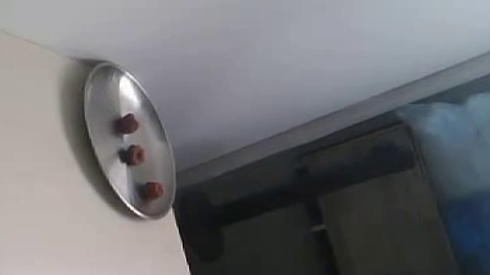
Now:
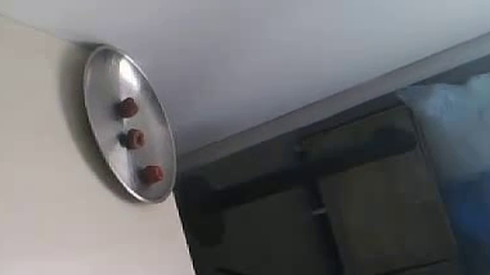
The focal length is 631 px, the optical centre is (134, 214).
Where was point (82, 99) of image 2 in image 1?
[84, 115]
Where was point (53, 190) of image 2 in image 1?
[53, 205]
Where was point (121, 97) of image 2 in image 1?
[122, 113]
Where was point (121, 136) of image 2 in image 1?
[121, 152]
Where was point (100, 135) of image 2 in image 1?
[101, 151]
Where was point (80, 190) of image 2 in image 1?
[80, 206]
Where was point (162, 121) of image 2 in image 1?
[162, 137]
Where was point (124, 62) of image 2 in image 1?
[124, 78]
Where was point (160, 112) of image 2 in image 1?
[159, 128]
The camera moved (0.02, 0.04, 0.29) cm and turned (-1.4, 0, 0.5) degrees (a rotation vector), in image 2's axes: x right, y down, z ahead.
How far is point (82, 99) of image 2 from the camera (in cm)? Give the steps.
Same point in image 1: (84, 115)
Lens distortion: small
Without the rotation = (84, 115) rotated by (1.4, 0, -0.5) degrees = (83, 100)
Parallax in x = 83 - 82 = 1 px, too small to triangulate
Depth by eye ≈ 74.2 cm
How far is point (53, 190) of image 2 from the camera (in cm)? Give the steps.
Same point in image 1: (53, 205)
Lens distortion: small
Without the rotation = (53, 205) rotated by (1.4, 0, -0.5) degrees = (53, 190)
Parallax in x = 53 - 53 = 0 px, too small to triangulate
Depth by eye ≈ 63.4 cm
